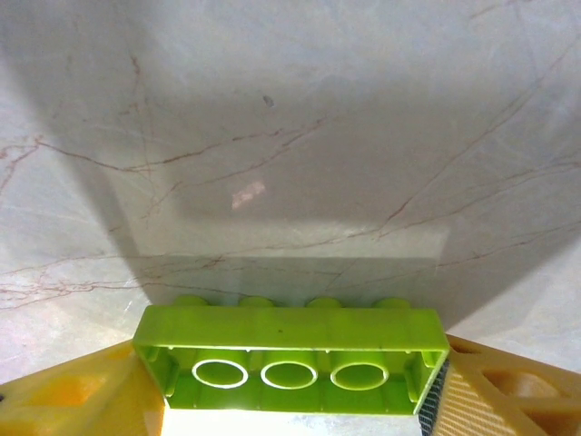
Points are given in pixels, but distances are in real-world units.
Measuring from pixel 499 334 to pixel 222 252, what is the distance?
0.07 m

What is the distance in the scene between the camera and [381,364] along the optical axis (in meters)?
0.08

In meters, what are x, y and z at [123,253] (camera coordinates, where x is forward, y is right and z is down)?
(0.077, -0.035, 0.007)

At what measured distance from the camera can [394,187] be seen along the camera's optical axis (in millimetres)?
64

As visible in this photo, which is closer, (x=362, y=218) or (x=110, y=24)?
(x=110, y=24)

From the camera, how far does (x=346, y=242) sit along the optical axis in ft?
0.24

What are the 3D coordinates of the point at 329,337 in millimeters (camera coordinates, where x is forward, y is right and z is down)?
(73, 9, 24)

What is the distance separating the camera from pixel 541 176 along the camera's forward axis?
2.42 inches

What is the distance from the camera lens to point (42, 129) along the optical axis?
5.9 cm

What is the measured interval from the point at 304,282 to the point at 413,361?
0.04 m

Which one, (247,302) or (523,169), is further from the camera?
(247,302)

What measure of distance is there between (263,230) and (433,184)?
0.107ft

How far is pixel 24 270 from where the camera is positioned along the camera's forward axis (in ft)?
0.27

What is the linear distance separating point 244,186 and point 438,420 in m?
0.07

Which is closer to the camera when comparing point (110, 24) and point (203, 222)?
point (110, 24)

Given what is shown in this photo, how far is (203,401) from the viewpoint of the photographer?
3.53 inches

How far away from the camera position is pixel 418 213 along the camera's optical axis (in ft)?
0.22
